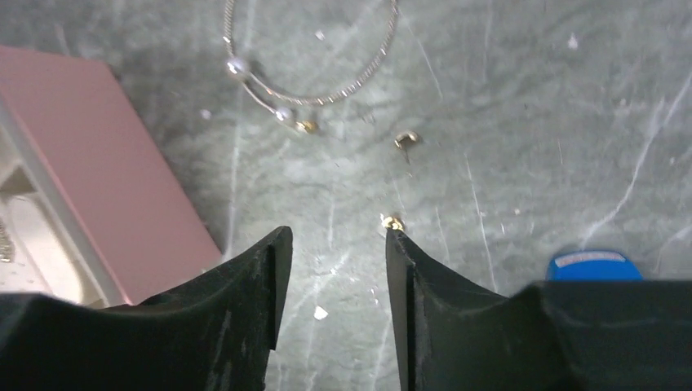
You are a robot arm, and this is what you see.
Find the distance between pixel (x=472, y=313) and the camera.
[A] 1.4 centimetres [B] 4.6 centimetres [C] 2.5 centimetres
B
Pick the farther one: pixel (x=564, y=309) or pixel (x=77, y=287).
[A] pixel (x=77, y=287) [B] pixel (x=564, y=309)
A
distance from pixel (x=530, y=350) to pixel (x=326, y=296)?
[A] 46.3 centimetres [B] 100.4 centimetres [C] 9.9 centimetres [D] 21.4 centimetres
D
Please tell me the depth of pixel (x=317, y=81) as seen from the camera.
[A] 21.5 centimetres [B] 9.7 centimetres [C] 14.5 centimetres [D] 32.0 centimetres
A
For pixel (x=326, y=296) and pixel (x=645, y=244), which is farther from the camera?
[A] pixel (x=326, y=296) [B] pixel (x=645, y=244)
A
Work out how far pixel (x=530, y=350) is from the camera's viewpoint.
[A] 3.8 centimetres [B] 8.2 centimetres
A
